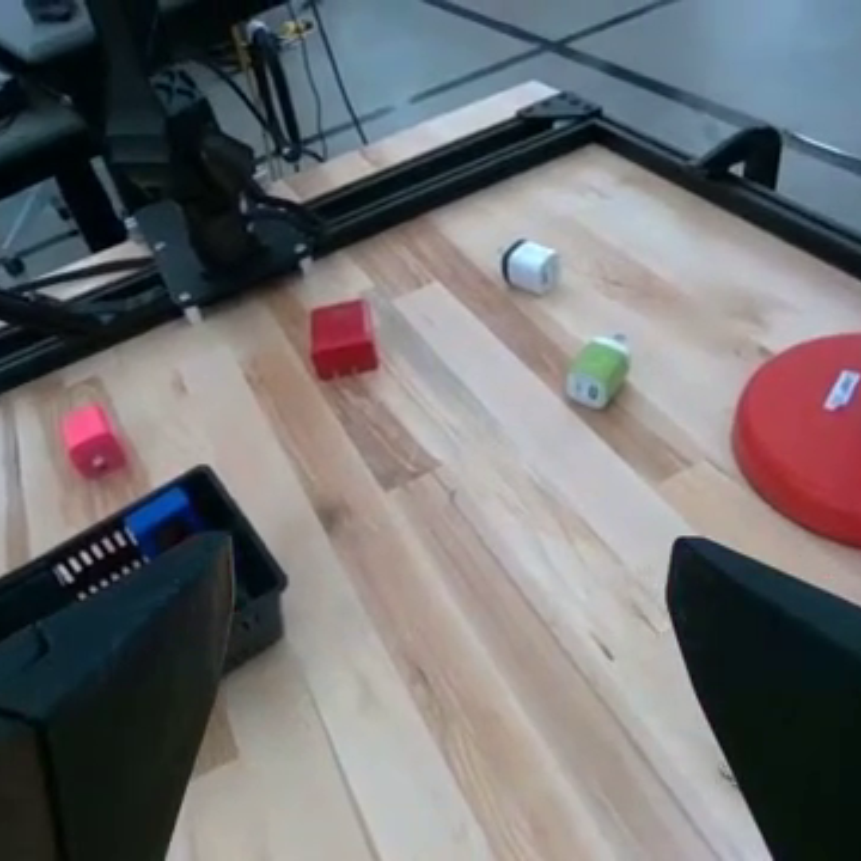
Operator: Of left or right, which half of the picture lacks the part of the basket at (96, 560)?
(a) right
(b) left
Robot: (a) right
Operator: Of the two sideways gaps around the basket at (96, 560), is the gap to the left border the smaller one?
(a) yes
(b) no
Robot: (a) yes
